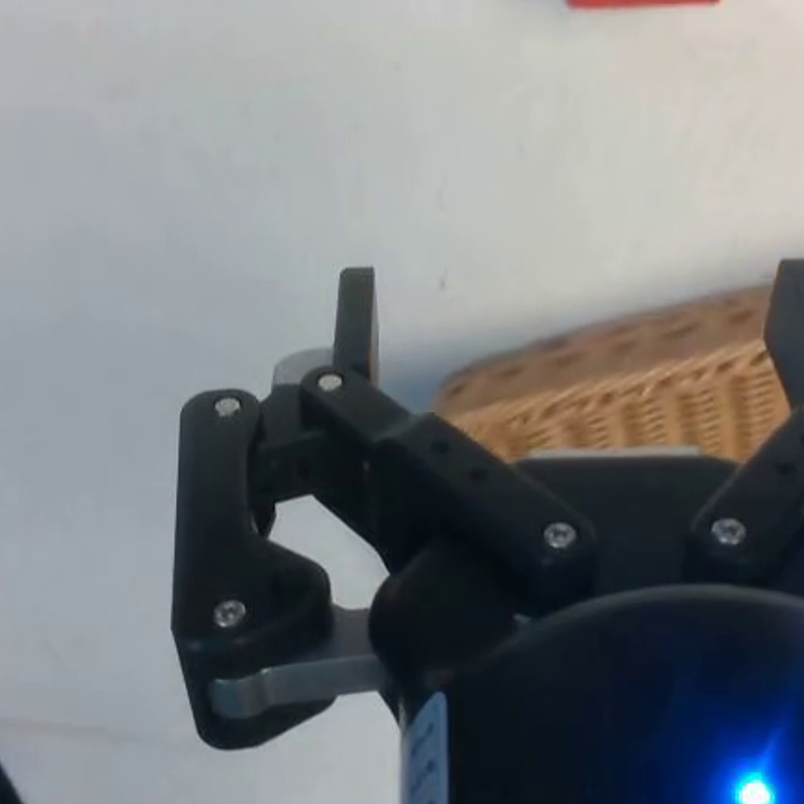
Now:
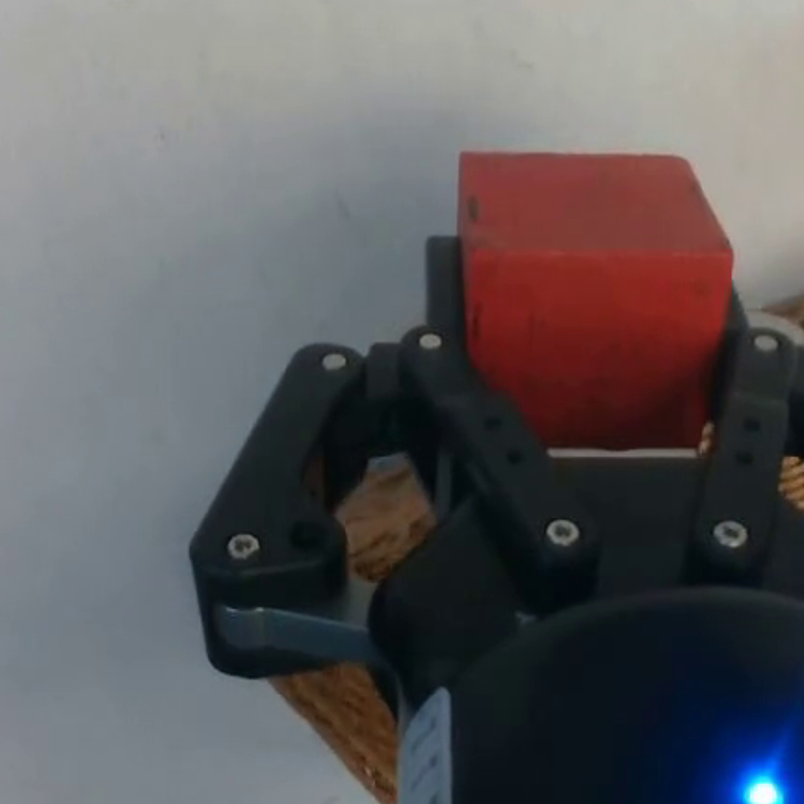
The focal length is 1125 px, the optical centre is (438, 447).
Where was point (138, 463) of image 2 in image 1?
[294, 334]
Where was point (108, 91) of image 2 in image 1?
[361, 30]
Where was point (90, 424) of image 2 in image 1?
[264, 297]
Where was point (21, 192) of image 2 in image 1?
[267, 100]
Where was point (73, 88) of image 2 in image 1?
[334, 23]
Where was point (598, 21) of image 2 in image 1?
[752, 32]
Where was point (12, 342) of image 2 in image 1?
[221, 221]
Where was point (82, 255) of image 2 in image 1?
[301, 157]
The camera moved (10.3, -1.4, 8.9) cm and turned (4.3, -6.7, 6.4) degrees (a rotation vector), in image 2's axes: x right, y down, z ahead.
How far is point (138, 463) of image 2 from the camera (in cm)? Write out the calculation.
Same point in image 1: (294, 334)
Lens distortion: small
Without the rotation = (294, 334) rotated by (-4.3, 6.7, -6.4) degrees = (420, 429)
Disparity in x = 420 - 138 = 282 px
Pixels from centre = 420 - 438 = -18 px
Depth = (focal length * move right - pixels from centre * move ahead) / disparity = (1125 * 10.3 - (-18) * 8.9) / 282 = (11587.5 - (-160.2)) / 282 = 11747.7 / 282 = 41.7 cm
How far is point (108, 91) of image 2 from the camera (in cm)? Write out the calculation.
Same point in image 1: (361, 30)
Lens distortion: small
Without the rotation = (361, 30) rotated by (-4.3, 6.7, -6.4) degrees = (453, 128)
Disparity in x = 453 - 108 = 345 px
Pixels from centre = 453 - 438 = 15 px
Depth = (focal length * move right - pixels from centre * move ahead) / disparity = (1125 * 10.3 - 15 * 8.9) / 345 = (11587.5 - 133.5) / 345 = 11454 / 345 = 33.2 cm
